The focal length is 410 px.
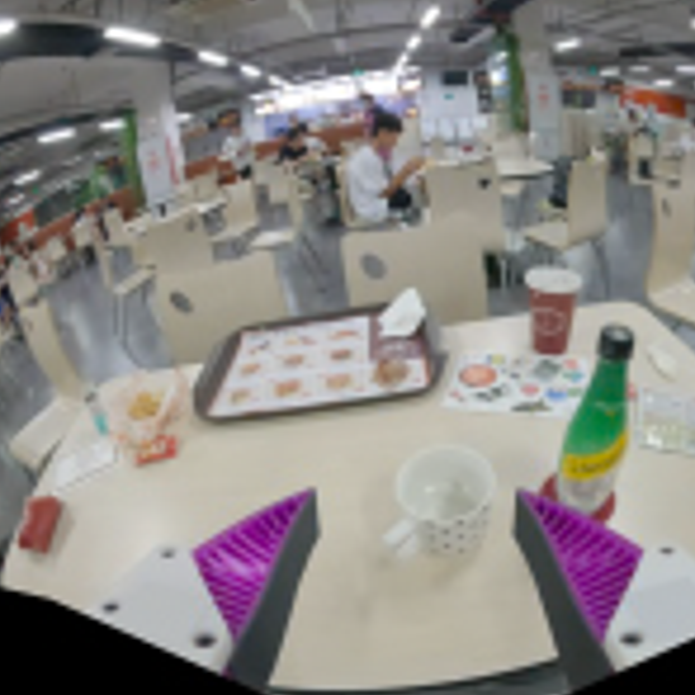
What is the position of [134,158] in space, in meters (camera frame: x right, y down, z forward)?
(-4.034, -3.333, 6.173)

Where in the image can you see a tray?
(309, 371)

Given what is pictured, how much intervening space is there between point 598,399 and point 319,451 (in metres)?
0.358

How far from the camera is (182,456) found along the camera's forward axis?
57.6 cm

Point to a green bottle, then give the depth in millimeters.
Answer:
[593, 427], 298 millimeters

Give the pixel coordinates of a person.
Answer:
[371,163]

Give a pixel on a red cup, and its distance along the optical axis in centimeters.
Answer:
[550, 319], 57.3 centimeters

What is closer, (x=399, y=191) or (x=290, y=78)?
(x=399, y=191)

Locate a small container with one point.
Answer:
(148,418)

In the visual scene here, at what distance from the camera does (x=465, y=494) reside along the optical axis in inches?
15.91

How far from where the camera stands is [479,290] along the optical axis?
1005mm

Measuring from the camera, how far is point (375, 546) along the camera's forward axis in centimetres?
39.7

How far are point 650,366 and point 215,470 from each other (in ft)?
2.210

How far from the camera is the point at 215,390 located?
700 mm

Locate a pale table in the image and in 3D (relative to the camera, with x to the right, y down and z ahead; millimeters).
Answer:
(361, 621), at (2, 256, 325)

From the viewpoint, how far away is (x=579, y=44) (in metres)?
5.131

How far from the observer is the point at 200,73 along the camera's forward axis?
6.058 m

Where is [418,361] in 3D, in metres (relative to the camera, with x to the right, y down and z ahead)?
(0.113, 0.023, 0.658)

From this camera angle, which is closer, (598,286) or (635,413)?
(635,413)

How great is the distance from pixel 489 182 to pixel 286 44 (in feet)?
21.318

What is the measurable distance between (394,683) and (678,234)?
167.7cm

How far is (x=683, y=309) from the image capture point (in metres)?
1.117

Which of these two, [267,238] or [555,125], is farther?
[555,125]
